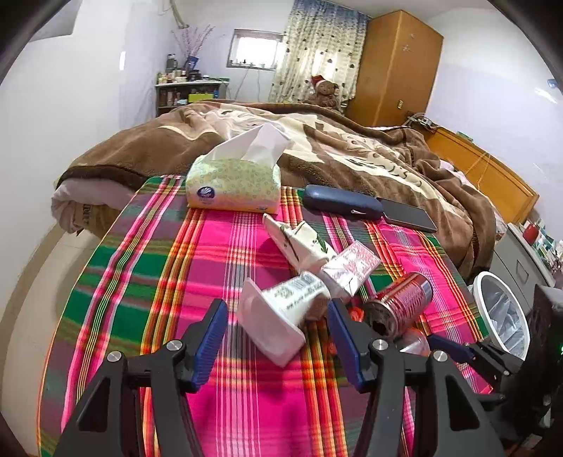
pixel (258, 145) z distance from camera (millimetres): 276
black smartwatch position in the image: not in the image
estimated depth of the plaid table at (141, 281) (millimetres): 192
